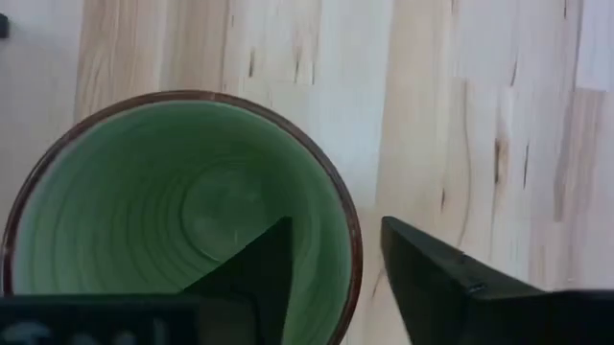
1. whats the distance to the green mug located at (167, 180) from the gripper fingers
7.9cm, roughly.
